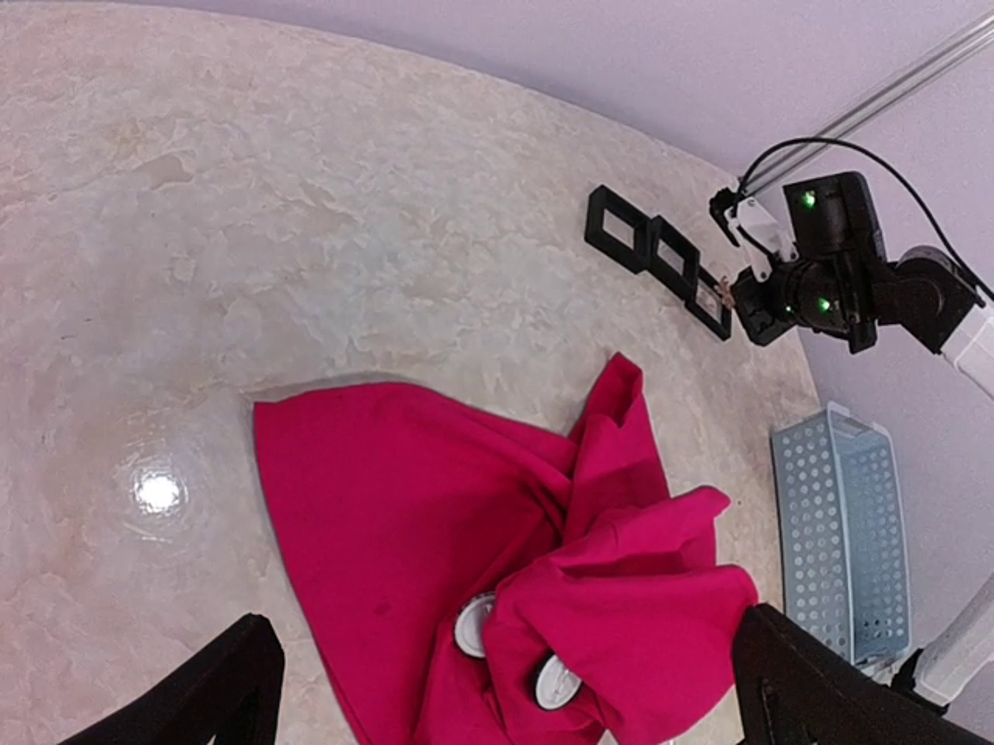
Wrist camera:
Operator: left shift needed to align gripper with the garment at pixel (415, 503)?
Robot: yes
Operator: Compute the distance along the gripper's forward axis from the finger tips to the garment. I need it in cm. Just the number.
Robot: 19.3
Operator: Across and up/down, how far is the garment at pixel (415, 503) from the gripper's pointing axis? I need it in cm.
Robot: left 4.9, down 12.1
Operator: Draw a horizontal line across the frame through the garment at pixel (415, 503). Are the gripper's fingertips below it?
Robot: yes
